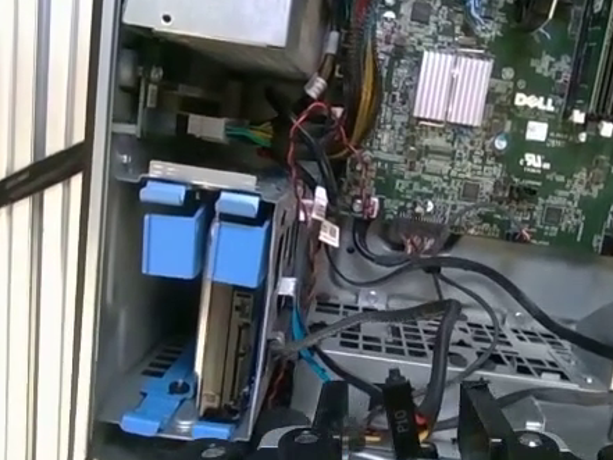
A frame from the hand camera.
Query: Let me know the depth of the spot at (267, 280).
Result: 24.5 centimetres.
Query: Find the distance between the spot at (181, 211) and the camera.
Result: 23.9 centimetres.
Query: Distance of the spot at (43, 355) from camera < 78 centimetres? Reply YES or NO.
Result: YES.
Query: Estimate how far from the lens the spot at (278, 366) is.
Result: 31.3 centimetres.
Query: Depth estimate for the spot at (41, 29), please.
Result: 38.2 centimetres.
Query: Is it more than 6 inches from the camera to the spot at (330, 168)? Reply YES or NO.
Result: YES.
